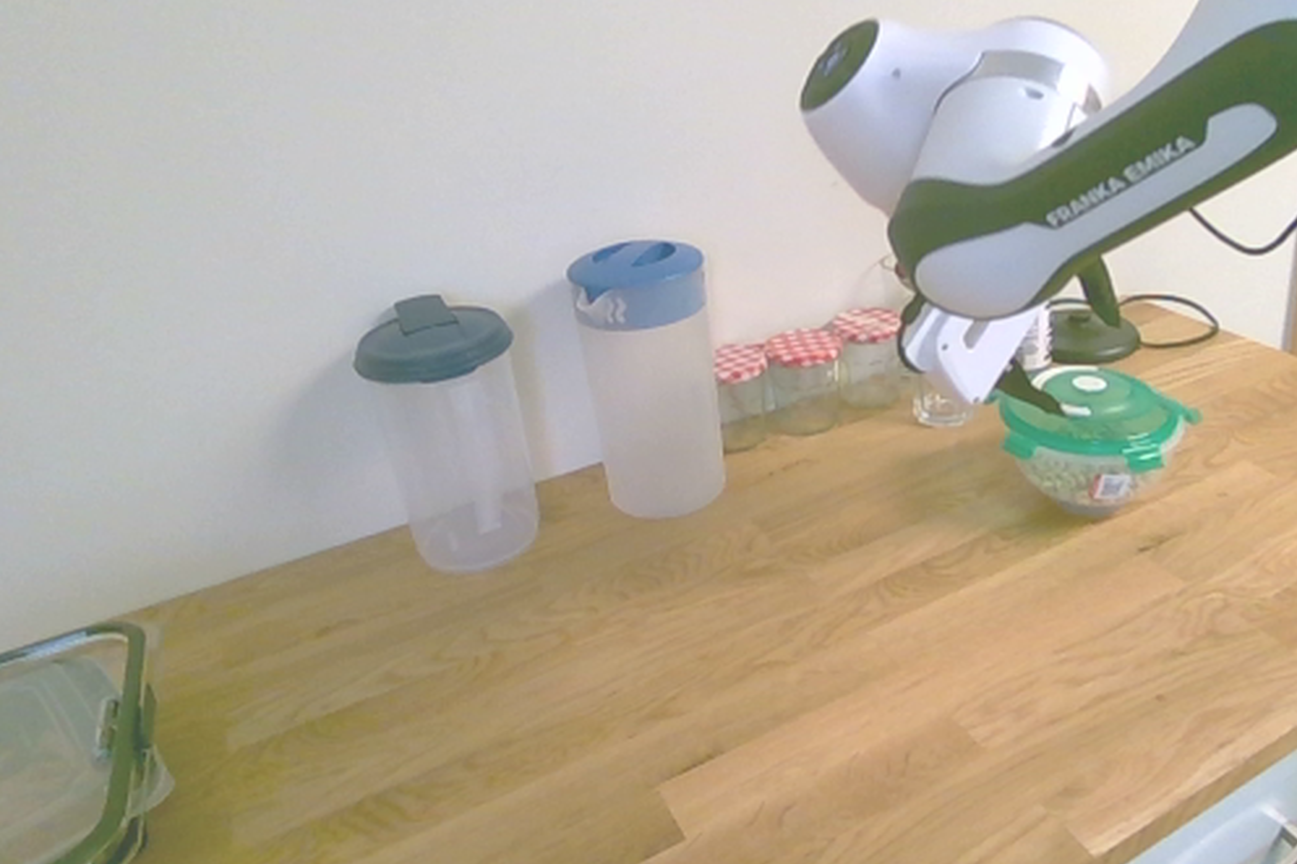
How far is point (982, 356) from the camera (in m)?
0.731
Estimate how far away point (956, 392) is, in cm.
72.8
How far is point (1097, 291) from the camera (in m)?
0.796
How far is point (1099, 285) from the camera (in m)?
0.796
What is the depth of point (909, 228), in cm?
54.4
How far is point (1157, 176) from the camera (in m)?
0.457
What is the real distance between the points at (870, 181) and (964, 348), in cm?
14.7
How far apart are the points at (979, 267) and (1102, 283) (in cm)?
30.1
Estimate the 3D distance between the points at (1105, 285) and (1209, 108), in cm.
38.6
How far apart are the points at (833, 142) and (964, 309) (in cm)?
14.1
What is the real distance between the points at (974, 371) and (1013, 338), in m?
0.041
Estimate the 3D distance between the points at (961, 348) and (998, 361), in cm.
3.9
